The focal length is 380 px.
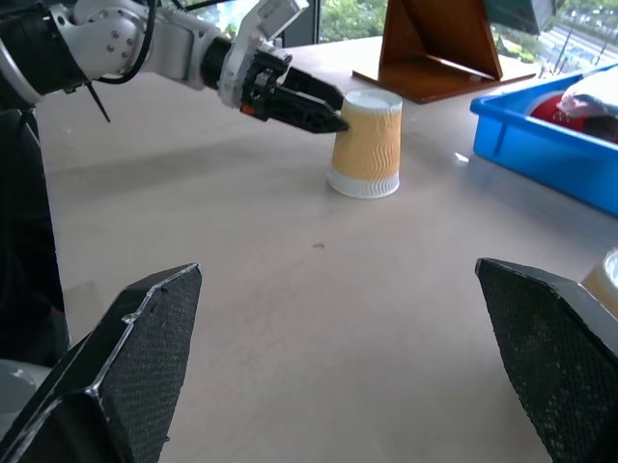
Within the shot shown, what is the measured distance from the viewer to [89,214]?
1.072 feet

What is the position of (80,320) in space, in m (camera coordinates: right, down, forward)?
(-0.142, 0.057, 0.241)

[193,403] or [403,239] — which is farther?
[403,239]

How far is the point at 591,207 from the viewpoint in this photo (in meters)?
0.36

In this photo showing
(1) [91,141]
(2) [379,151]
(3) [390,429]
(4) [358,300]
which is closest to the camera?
(3) [390,429]

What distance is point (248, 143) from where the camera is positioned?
0.44 metres

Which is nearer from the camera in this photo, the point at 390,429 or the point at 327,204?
the point at 390,429

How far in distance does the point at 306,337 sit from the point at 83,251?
0.614 ft

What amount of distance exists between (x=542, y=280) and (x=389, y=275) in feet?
0.67

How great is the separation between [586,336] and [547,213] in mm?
340

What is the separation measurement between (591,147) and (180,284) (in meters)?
0.40

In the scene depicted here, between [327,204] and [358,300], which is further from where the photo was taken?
[327,204]

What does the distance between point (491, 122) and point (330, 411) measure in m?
0.36

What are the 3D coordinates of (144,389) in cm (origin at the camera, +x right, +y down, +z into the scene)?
(-2.8, 2.8, 6.7)

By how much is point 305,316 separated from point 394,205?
0.504ft

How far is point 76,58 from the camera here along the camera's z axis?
0.996 ft

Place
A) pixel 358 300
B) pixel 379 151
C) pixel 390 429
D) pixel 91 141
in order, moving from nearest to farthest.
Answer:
1. pixel 390 429
2. pixel 358 300
3. pixel 379 151
4. pixel 91 141

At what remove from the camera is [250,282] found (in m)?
0.27

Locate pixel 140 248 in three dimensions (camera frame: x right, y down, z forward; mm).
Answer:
(-127, 13, 297)

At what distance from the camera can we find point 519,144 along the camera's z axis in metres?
0.40

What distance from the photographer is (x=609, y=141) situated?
371mm

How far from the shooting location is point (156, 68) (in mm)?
346

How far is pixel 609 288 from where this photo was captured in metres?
0.17
